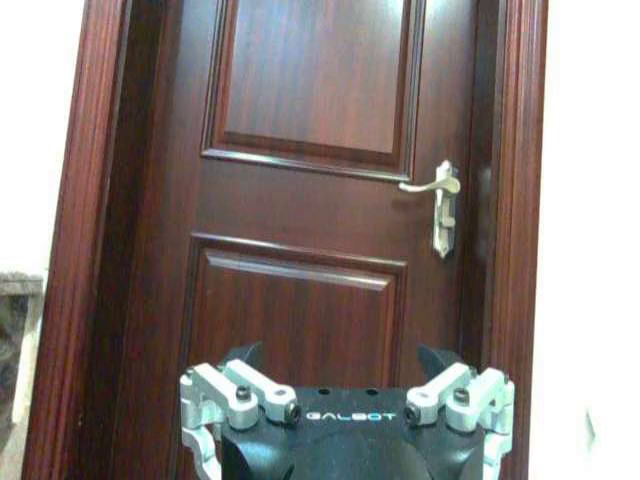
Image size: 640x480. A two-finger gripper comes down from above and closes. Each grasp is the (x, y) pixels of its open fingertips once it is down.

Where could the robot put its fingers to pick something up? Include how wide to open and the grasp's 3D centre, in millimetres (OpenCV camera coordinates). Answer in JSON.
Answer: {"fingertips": [[429, 170], [432, 206]], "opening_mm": 55, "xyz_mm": [211, -83, 641]}

